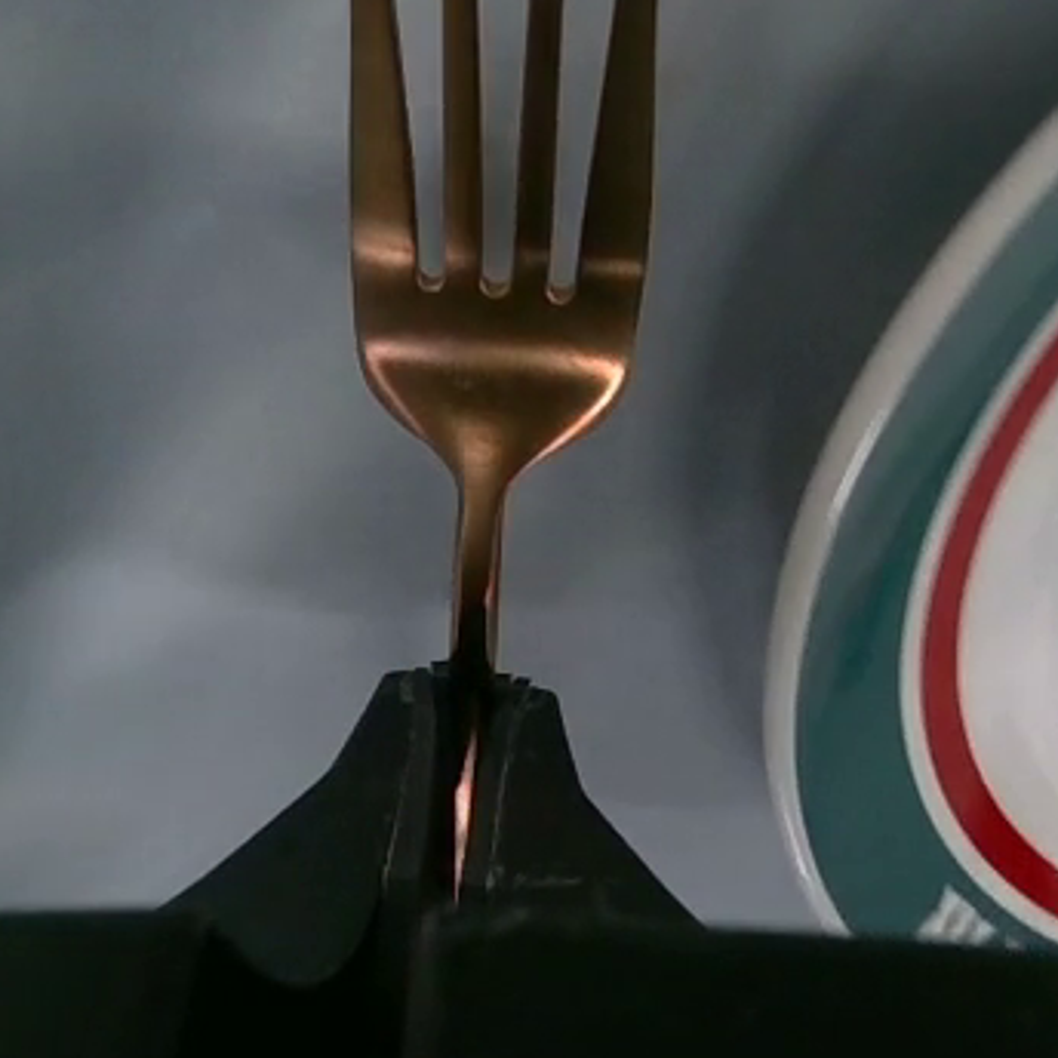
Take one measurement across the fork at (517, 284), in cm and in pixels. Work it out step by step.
True size: about 2.8 cm
Edge pixels: (355, 284), (641, 284)
Size in the image = 641 - 355 = 286 px
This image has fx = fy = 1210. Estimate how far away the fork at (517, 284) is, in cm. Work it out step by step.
Depth = focal length * true size / size in the image = 1210 * 2.8 / 286 = 11.8 cm
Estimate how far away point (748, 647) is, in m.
0.16
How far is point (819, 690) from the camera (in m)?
0.15
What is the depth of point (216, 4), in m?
0.12
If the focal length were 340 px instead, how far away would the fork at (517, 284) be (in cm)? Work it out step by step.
Depth = focal length * true size / size in the image = 340 * 2.8 / 286 = 3.3 cm
